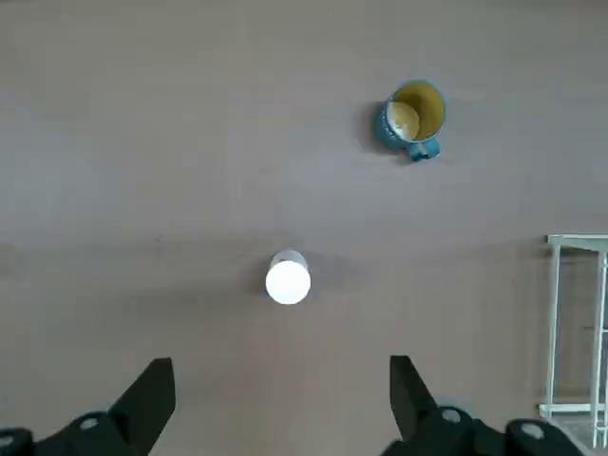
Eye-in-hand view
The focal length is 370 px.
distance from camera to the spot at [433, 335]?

60.2 cm

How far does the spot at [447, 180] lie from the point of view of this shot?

58.1 cm

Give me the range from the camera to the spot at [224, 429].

60.6 cm

